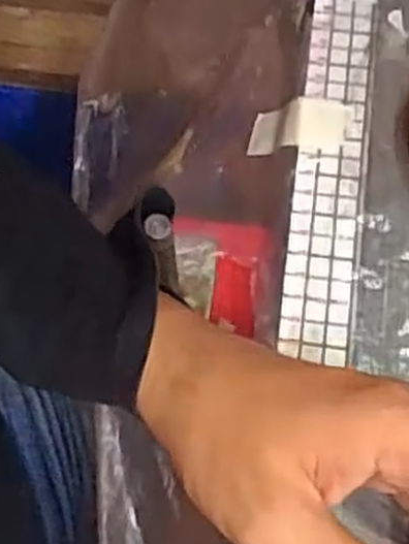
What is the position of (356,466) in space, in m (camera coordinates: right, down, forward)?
(0.047, 0.059, 0.250)

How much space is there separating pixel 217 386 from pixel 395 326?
4.24 inches

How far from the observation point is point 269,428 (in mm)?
256

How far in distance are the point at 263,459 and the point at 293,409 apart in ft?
0.06

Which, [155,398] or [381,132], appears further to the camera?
[381,132]

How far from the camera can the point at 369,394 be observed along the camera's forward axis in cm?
25.5

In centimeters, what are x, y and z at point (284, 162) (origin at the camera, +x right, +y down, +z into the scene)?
(3.8, -5.2, 37.5)

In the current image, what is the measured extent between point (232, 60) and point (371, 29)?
8.1 centimetres

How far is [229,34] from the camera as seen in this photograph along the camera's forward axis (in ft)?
1.47

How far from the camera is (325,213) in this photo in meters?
0.36

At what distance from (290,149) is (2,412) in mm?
273

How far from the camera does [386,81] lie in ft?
1.27

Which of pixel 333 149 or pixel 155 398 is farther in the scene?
pixel 333 149

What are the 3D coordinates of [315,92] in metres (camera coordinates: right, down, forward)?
(0.053, -0.086, 0.381)

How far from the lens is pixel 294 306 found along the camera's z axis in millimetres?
347

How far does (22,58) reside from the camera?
882 millimetres

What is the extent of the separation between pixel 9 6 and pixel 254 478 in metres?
0.78

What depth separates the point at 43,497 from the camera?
20.75 inches

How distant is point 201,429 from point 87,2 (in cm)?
73.9

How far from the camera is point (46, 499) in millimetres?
527
